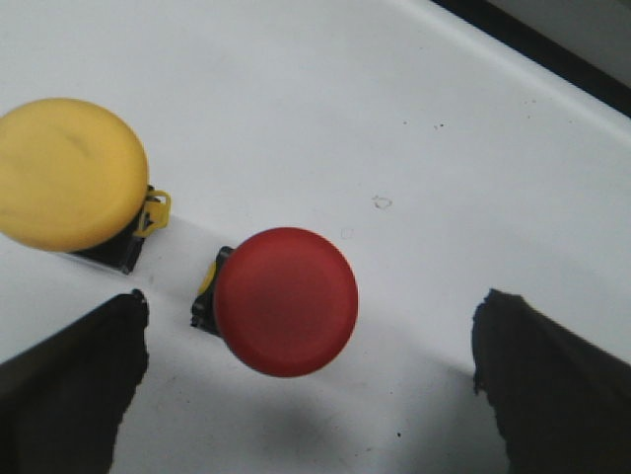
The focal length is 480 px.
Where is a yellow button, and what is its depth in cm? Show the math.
Pixel: (73, 163)
Opposite edges: (73, 100), (73, 250)
Size in the image = 250 - 100 = 150 px
Physical size ~ 3.7 cm
Distance = focal length * physical size / size in the image = 480 * 3.7 / 150 = 11.8 cm
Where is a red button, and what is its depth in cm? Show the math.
Pixel: (286, 290)
Opposite edges: (285, 228), (285, 376)
Size in the image = 376 - 228 = 148 px
Physical size ~ 3.8 cm
Distance = focal length * physical size / size in the image = 480 * 3.8 / 148 = 12.3 cm
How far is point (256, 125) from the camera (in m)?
0.213
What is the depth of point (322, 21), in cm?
23.6
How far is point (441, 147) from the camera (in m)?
0.239
